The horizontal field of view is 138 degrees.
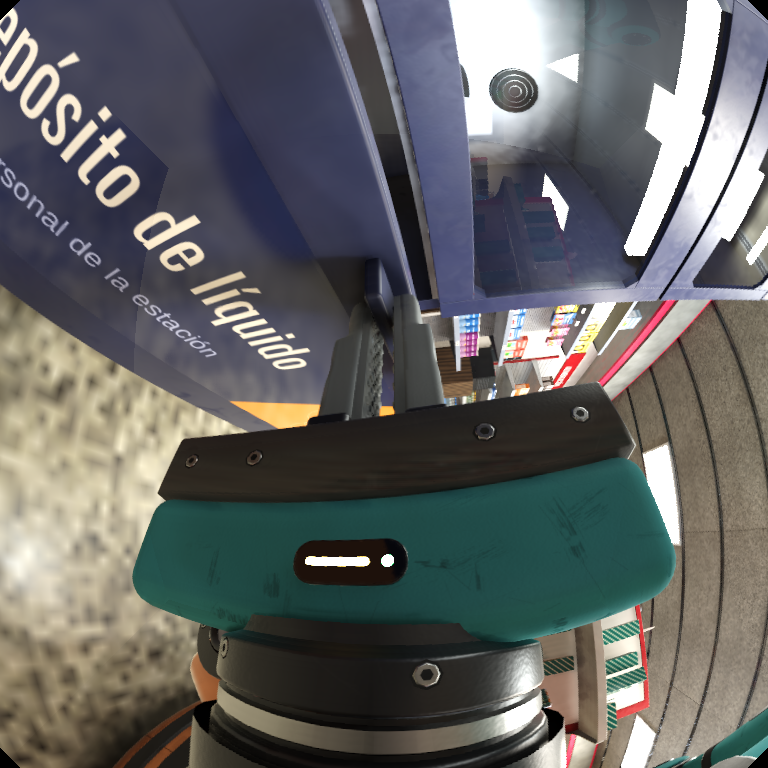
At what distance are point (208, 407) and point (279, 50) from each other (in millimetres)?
308

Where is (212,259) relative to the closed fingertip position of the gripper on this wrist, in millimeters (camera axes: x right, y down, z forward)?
(-76, -21, -33)

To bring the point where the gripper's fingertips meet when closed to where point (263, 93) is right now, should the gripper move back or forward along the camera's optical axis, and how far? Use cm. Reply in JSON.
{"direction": "back", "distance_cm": 9.1}

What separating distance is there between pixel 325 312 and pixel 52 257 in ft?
0.513

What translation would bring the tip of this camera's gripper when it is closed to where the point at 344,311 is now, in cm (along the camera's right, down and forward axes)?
(-2.2, -0.5, 1.0)

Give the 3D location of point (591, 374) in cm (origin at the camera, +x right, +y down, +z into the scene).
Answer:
(279.9, -12.8, 367.5)

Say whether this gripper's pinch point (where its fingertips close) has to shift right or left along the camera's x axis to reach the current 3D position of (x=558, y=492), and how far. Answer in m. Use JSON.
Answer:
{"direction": "right", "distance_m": 0.027}

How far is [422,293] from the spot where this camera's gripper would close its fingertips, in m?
0.435

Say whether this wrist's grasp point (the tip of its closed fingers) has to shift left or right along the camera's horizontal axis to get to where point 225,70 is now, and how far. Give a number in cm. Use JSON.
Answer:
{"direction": "left", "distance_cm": 4.5}

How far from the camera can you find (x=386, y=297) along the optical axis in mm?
126

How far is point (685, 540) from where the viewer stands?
79.06 inches

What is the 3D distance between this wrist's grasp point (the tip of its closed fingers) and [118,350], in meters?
0.200

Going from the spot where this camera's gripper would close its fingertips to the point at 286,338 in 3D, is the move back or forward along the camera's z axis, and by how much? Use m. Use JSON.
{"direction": "forward", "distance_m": 0.031}

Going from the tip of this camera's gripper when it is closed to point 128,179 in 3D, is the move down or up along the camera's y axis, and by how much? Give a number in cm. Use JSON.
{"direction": "up", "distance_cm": 4.1}

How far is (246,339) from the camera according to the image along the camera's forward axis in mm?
178

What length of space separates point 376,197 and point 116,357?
0.228 meters

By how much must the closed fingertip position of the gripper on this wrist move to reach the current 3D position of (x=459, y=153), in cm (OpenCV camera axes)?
(7.8, -21.3, 12.2)

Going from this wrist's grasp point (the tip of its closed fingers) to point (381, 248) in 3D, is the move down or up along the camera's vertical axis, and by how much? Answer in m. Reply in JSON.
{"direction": "up", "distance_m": 0.022}

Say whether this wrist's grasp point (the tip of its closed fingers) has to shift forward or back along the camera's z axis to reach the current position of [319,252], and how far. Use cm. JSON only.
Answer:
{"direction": "back", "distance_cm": 2.8}

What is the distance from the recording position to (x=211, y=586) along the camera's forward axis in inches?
1.73
